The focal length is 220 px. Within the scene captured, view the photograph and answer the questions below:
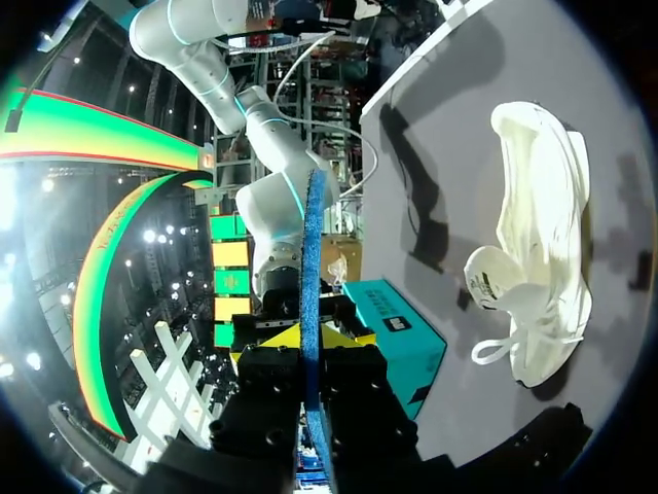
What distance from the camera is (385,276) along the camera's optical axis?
68.5 centimetres

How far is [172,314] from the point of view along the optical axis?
5216 millimetres

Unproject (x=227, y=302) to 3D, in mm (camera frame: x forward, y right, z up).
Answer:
(6934, -3183, -1986)

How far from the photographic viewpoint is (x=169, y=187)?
4461 mm

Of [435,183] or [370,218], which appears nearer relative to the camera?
[435,183]

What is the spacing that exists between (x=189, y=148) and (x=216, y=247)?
131.12 inches

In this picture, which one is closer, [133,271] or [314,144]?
[314,144]

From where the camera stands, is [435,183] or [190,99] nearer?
[435,183]

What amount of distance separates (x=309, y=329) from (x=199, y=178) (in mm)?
6953

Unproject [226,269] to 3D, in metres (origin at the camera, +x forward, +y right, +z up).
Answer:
(6.848, -3.114, -0.815)

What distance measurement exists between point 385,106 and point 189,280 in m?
7.511

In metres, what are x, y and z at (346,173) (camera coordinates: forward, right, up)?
(2.398, 0.315, 0.818)

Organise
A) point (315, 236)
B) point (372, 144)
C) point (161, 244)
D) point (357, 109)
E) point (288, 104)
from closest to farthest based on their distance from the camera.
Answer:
1. point (315, 236)
2. point (372, 144)
3. point (288, 104)
4. point (357, 109)
5. point (161, 244)

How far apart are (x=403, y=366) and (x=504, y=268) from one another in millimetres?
307

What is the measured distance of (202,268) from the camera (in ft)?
22.378

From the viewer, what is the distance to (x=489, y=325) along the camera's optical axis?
0.241 m

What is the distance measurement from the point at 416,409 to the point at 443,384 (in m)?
0.136

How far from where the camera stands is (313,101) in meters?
1.980

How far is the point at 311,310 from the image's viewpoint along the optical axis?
8.5 cm

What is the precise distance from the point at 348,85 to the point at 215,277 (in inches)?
270.10

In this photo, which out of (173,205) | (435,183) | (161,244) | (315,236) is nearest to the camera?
(315,236)

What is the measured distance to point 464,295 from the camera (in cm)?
31.2

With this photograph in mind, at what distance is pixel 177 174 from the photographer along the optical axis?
4650 millimetres
